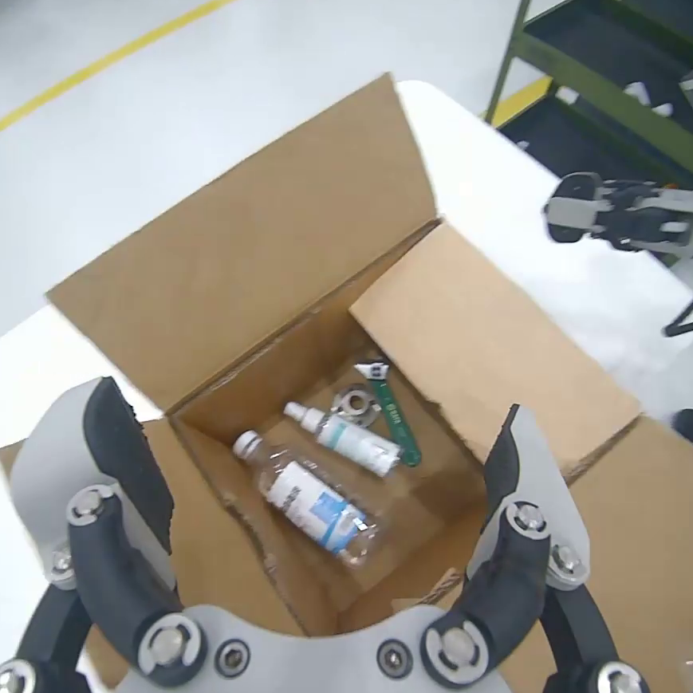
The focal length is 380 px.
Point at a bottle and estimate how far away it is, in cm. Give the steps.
Position in the image: (333, 431)
Edges: (285, 404), (395, 464)
Apparent size = sqrt((395 - 285)**2 + (464 - 404)**2) = 125 px
True size ~ 13.6 cm
Depth = focal length * true size / apparent size = 380 * 13.6 / 125 = 41.3 cm
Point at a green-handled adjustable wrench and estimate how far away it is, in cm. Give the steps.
Position in the image: (376, 373)
Edges: (370, 362), (420, 461)
Apparent size = sqrt((420 - 370)**2 + (461 - 362)**2) = 111 px
True size ~ 12.9 cm
Depth = focal length * true size / apparent size = 380 * 12.9 / 111 = 44.2 cm
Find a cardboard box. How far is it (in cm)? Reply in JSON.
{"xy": [319, 256], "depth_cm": 31.5}
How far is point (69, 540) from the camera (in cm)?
6.7
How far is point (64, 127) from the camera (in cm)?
155.5
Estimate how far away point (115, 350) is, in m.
0.279
